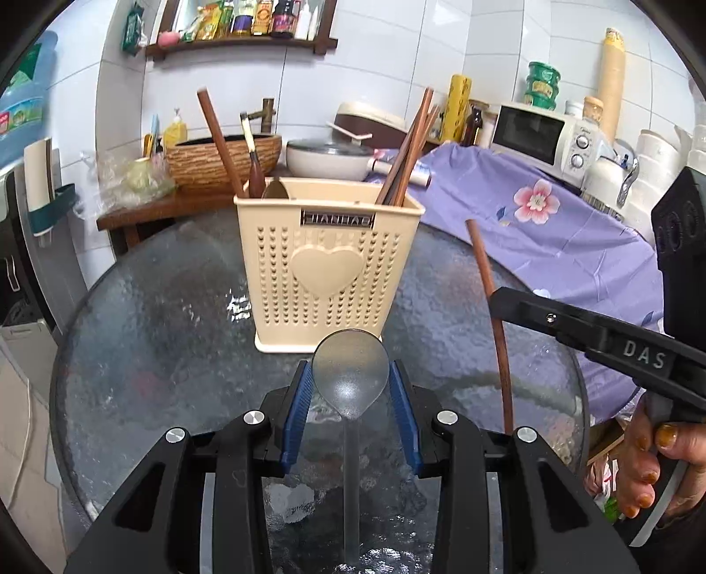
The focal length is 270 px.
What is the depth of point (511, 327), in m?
0.354
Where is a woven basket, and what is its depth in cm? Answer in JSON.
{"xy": [196, 163], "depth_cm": 57.6}
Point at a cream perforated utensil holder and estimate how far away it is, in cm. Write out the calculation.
Position in the image: (329, 265)
Edge pixels: (246, 272), (409, 248)
Apparent size = √((409 - 246)² + (272 - 248)²) = 165 px
Physical size ≈ 13.2 cm
Depth = focal length · physical size / apparent size = 270 · 13.2 / 165 = 21.6 cm
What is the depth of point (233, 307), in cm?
31.1
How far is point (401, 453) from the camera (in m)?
0.198
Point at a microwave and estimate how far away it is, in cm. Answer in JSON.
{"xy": [545, 135], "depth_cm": 64.7}
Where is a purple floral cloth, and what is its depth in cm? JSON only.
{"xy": [552, 239], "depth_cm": 61.4}
